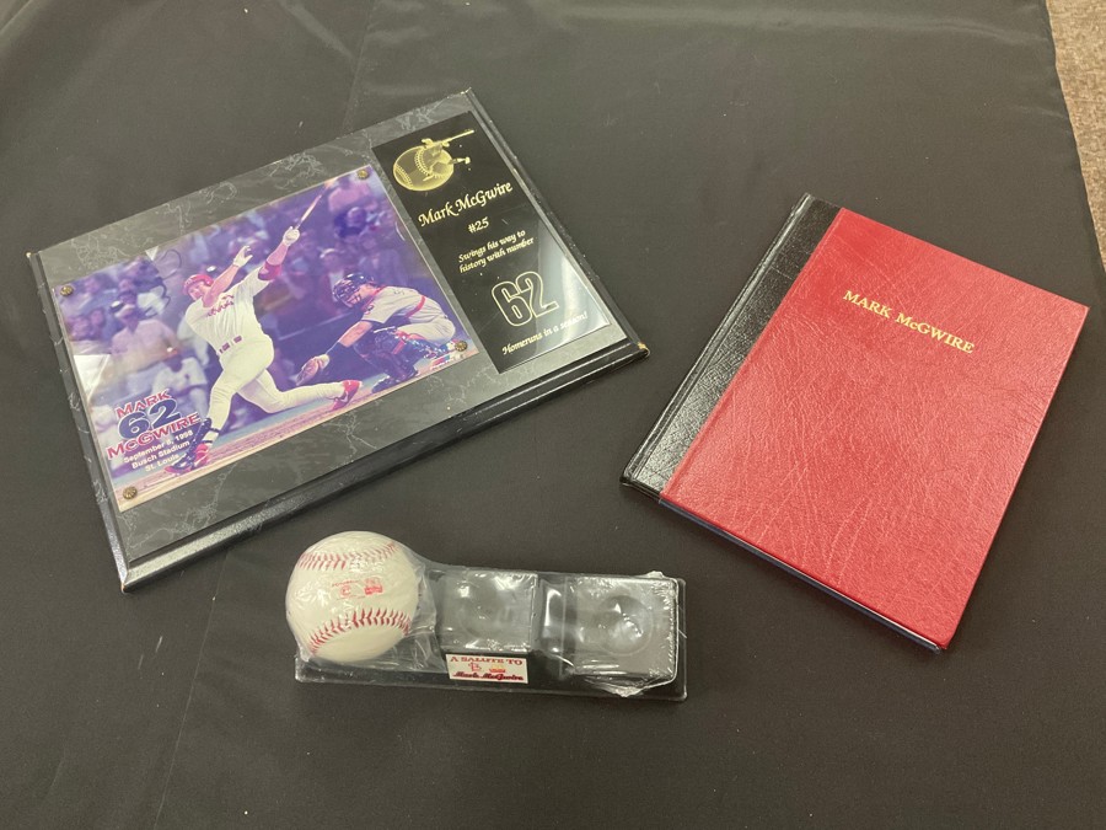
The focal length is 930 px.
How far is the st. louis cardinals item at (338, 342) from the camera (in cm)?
68.3
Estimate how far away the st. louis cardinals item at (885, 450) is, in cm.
62.9
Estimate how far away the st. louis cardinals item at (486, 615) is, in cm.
52.8
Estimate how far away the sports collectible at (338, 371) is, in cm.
68.3
